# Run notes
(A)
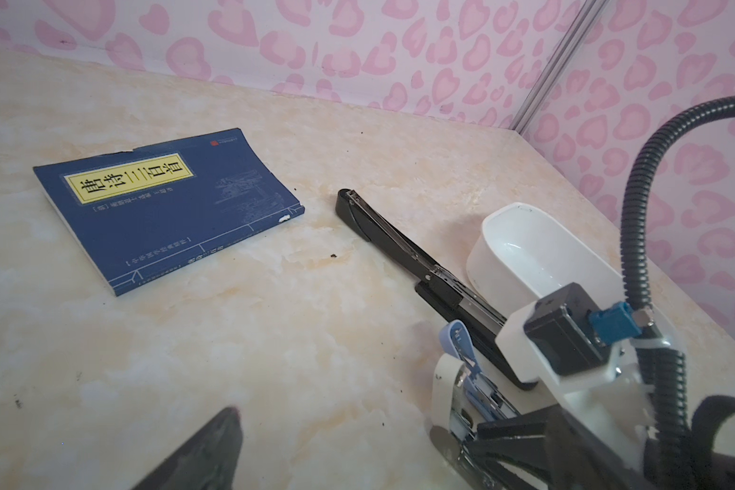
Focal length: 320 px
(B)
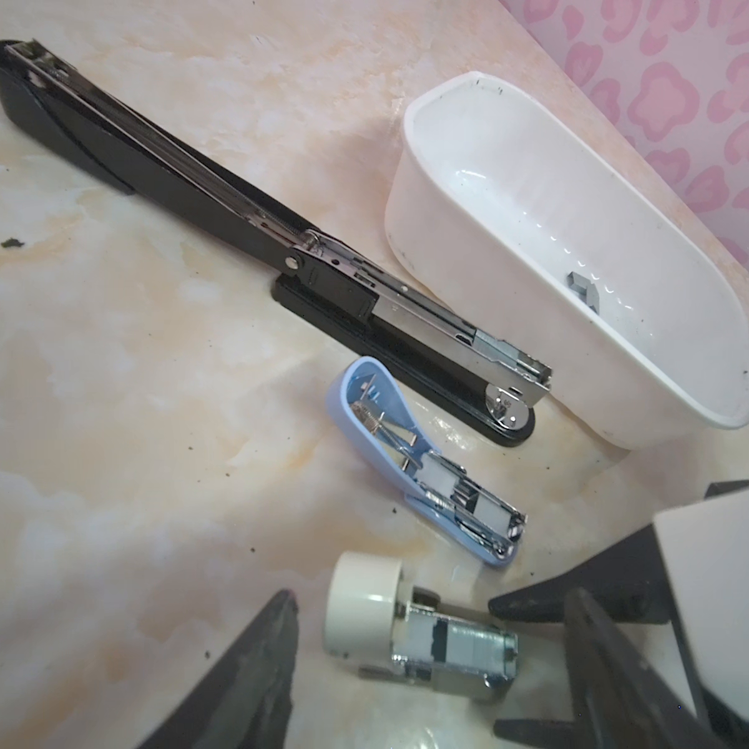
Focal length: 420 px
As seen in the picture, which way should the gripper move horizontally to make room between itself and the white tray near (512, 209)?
left
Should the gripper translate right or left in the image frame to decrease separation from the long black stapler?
right
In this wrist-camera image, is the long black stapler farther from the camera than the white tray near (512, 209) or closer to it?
closer
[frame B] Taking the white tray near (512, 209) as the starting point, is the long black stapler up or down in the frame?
down
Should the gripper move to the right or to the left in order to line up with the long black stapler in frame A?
right
